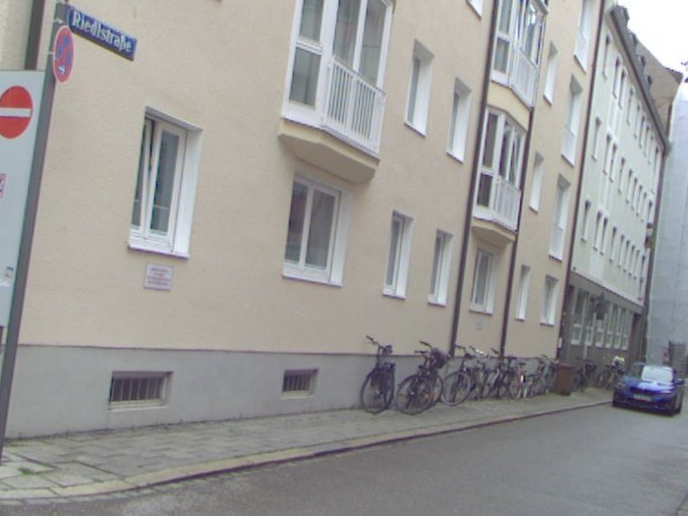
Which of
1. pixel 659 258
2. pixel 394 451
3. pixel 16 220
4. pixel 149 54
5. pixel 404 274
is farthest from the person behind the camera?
pixel 659 258

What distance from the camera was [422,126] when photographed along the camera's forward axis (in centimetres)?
1722

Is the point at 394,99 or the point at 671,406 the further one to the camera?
the point at 671,406

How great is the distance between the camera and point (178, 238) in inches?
415

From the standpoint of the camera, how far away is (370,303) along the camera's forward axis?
50.8 ft

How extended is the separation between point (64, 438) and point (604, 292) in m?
28.3

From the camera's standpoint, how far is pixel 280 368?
12.8 meters

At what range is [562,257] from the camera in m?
29.6

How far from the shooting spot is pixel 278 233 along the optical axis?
488 inches

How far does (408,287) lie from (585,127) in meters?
15.4

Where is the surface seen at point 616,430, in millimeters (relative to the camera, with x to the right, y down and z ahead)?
(5575, 3408, 20136)

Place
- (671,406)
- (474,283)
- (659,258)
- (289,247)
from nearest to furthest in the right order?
(289,247) < (474,283) < (671,406) < (659,258)

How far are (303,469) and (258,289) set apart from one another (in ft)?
10.9

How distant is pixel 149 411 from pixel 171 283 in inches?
52.1

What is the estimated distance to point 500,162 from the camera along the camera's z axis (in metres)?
20.9

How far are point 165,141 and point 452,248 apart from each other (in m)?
9.96

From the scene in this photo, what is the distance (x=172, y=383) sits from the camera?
1046cm

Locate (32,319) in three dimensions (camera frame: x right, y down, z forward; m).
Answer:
(-2.71, 0.52, 8.28)

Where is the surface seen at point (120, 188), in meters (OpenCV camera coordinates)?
(-2.16, -0.64, 9.26)

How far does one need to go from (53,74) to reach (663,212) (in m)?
48.5

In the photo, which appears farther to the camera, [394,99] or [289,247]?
[394,99]

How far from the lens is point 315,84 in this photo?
13.3 metres

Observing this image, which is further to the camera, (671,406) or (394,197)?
(671,406)
